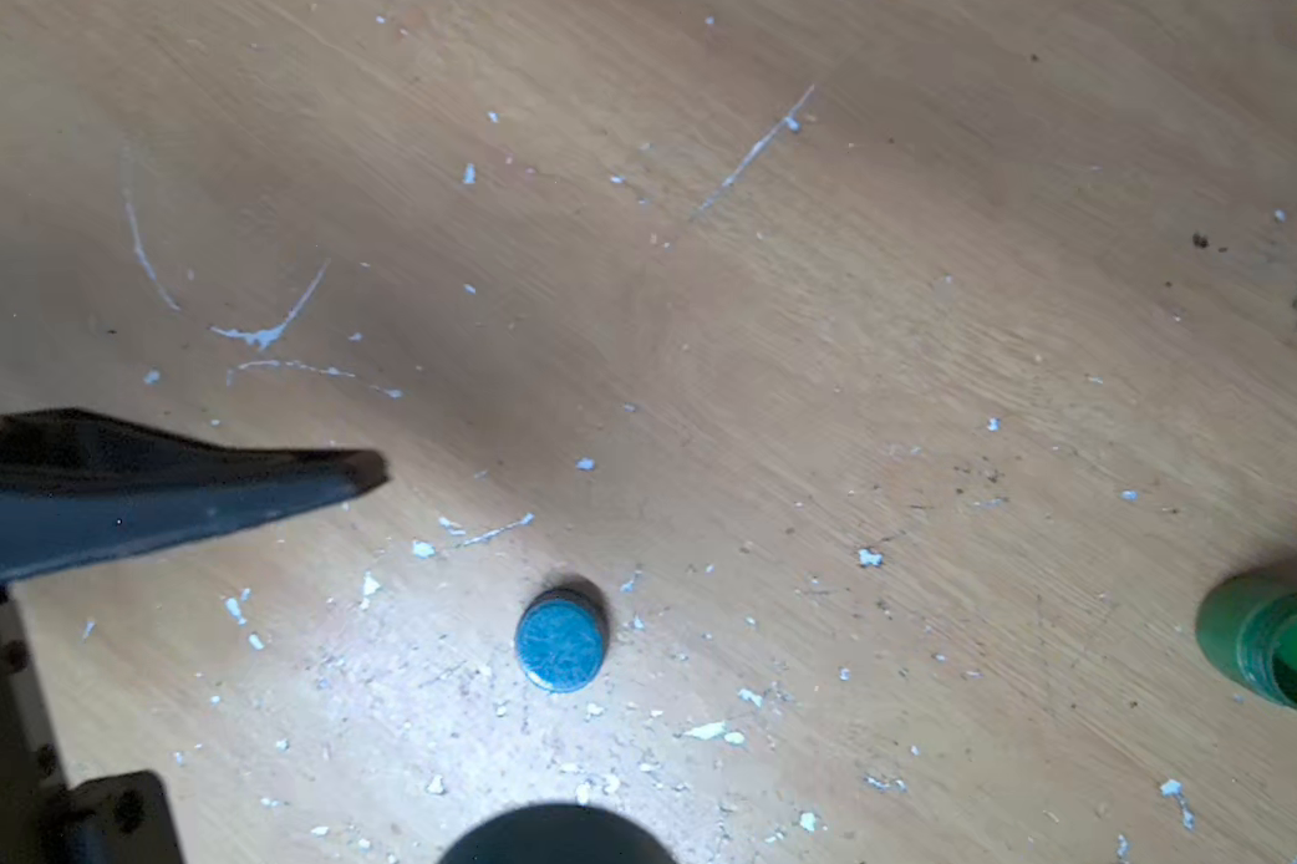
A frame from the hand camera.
In the wrist camera image, does the blue lid need to be moved right or left to be at the open green jar?
=> Right.
Does the blue lid measure over 2 centimeters across? True or false?
=> True.
